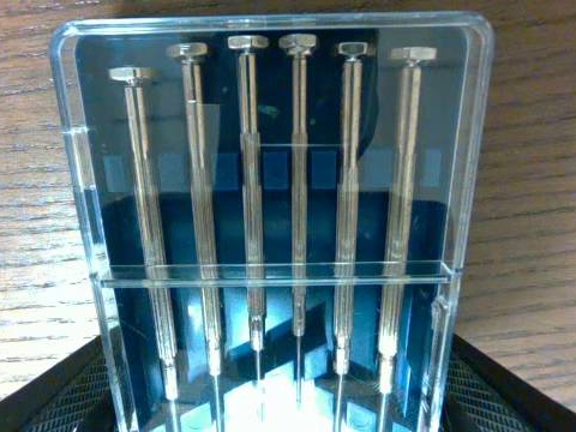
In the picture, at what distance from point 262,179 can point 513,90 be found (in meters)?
0.054

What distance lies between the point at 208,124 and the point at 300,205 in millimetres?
21

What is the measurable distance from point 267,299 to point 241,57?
1.71 inches

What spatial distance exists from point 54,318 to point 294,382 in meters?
0.062

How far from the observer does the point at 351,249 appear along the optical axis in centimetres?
7.2

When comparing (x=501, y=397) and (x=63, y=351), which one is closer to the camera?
(x=501, y=397)

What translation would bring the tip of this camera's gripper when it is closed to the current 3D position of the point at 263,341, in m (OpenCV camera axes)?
(-0.001, -0.010, -0.018)

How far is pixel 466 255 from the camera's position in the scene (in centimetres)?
9.0

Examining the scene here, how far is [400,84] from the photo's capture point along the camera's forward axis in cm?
6.4

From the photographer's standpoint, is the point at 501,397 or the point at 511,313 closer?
the point at 501,397

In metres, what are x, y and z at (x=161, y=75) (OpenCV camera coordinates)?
(-0.021, -0.023, 0.063)

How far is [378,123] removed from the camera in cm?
6.6

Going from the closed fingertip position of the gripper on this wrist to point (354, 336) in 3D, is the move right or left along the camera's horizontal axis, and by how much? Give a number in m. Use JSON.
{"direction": "right", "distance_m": 0.017}

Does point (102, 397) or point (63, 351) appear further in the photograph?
point (63, 351)

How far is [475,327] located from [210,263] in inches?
2.66

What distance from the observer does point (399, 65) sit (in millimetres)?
64

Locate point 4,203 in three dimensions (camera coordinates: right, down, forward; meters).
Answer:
(-0.064, -0.003, 0.084)

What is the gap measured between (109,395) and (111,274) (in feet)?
0.078

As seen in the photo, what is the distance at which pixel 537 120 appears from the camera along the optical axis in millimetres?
81

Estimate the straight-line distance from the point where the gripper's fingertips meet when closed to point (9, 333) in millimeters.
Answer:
67

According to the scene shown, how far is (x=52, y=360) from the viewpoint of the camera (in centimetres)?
9.8

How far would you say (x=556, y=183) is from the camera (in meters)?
0.085

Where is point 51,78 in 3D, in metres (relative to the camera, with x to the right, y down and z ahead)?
(-0.048, -0.028, 0.076)

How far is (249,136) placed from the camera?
0.215 ft
